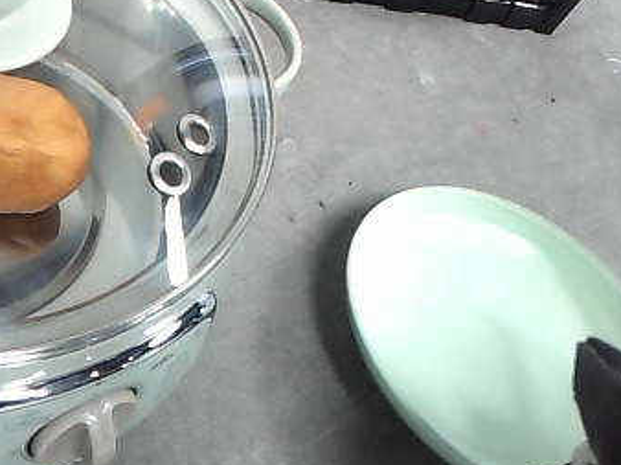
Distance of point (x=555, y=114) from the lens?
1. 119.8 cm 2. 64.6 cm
2.
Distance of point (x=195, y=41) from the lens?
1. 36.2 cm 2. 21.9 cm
1.
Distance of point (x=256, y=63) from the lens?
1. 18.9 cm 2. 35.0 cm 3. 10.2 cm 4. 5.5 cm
2.
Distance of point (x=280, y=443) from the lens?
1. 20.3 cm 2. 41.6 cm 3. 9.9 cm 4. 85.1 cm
2.
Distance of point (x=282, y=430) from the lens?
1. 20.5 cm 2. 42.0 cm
2.
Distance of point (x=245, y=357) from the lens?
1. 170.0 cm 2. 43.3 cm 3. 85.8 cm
2.
